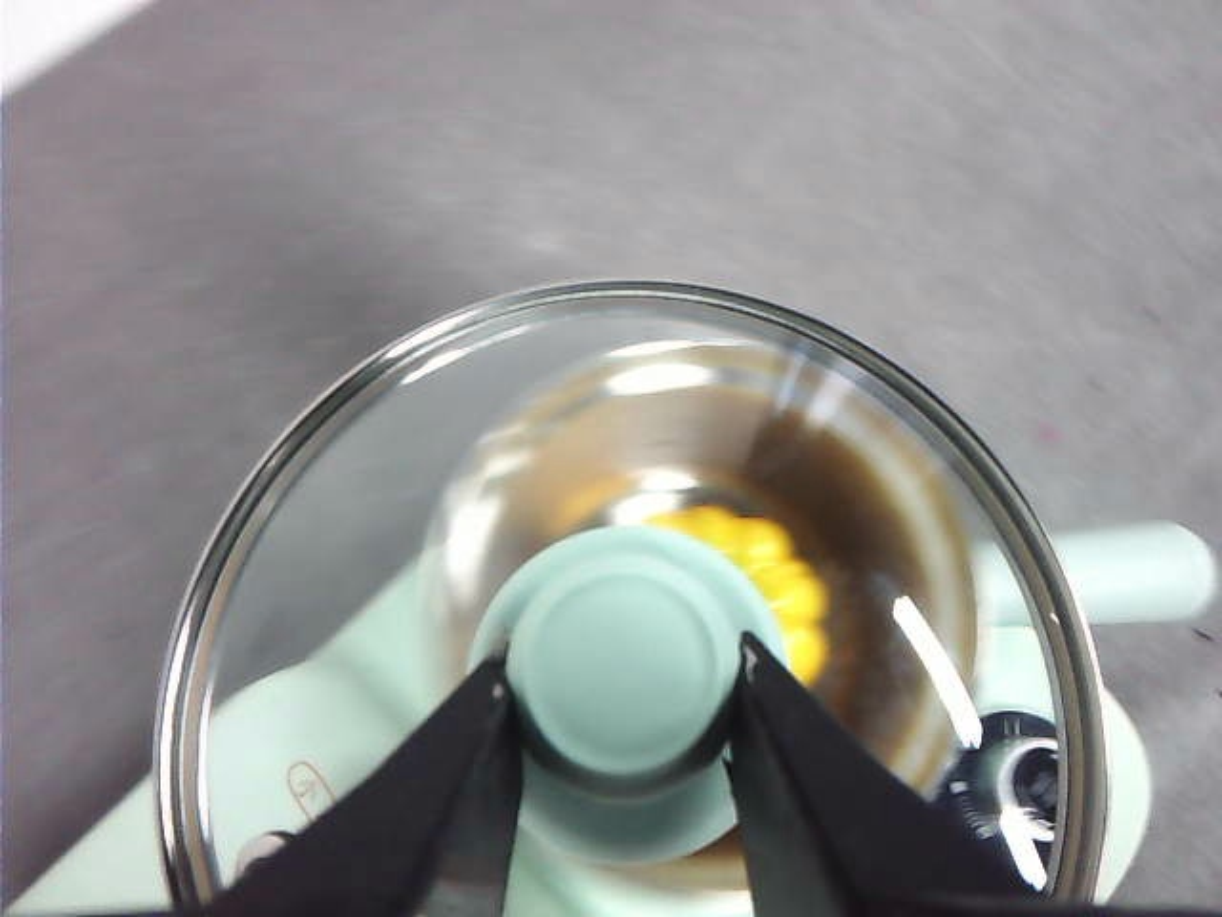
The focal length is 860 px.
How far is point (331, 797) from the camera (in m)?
0.27
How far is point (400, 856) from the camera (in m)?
0.07
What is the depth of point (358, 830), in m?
0.08
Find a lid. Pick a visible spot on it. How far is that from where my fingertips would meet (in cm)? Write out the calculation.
Where the fingertips would meet: pixel (632, 667), depth: about 12.3 cm
Lid: pixel (804, 491), depth: about 17.8 cm
Forward = object depth - fingertip depth = 17.8 - 12.3 = 5.5 cm
Right of the fingertips: about 3.6 cm
Down from the fingertips: about -2.3 cm
Total distance = sqrt(forward^2 + right^2 + down^2) = sqrt(5.5^2 + 3.6^2 + (-2.3)^2) = 7.0 cm
